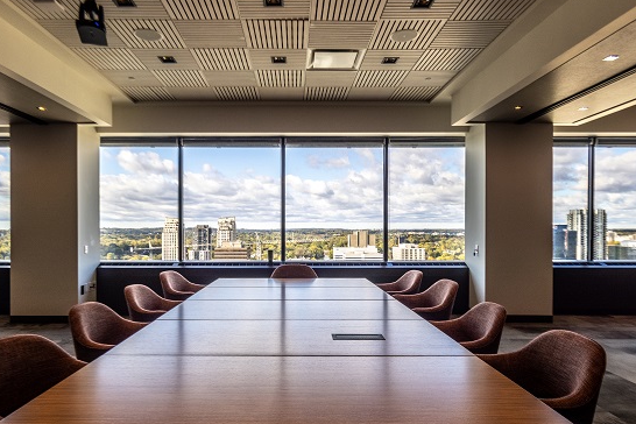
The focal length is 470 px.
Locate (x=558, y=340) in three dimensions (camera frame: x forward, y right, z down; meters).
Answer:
(2.36, 1.08, 0.60)

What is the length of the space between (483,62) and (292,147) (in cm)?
325

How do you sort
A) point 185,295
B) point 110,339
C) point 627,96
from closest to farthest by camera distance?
1. point 110,339
2. point 185,295
3. point 627,96

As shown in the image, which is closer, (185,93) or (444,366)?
(444,366)

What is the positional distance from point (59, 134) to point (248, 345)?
20.4 ft

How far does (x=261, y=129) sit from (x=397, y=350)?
6.22m

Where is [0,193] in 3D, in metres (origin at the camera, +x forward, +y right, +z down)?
(7.61, -5.60, -0.33)

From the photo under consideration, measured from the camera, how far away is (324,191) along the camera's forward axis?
338 inches

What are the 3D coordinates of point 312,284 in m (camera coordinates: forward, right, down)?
(4.98, -0.08, 0.77)

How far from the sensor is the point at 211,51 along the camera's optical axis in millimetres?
5623

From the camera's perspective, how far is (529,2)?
4.88m

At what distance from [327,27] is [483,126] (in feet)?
12.5

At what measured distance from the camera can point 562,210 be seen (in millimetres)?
8909

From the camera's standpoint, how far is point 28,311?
672cm

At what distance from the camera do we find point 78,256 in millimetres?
6891

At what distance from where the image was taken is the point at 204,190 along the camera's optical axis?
8.27 meters

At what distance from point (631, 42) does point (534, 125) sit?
11.0 ft

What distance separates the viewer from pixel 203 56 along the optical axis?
227 inches

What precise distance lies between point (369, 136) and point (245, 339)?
21.7 feet

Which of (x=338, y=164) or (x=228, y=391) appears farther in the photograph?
(x=338, y=164)

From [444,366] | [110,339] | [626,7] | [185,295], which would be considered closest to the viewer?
[444,366]

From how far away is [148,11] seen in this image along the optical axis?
4.48m

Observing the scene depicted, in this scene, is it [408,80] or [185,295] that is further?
[408,80]
